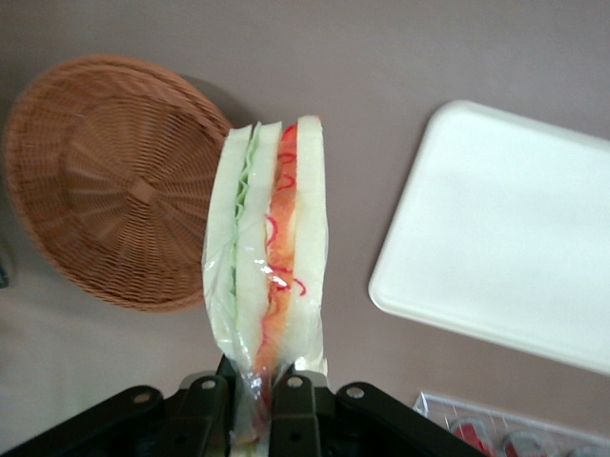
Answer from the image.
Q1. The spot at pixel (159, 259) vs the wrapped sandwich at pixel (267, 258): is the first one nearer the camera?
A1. No.

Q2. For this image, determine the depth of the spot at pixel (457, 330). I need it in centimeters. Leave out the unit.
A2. 49.0

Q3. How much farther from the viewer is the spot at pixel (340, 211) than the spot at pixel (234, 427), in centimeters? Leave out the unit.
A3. 32.3

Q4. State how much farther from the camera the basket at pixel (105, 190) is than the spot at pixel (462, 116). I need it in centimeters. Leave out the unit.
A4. 6.0

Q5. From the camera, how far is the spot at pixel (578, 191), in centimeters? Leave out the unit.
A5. 41.0

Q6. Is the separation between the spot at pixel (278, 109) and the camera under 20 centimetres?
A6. No.

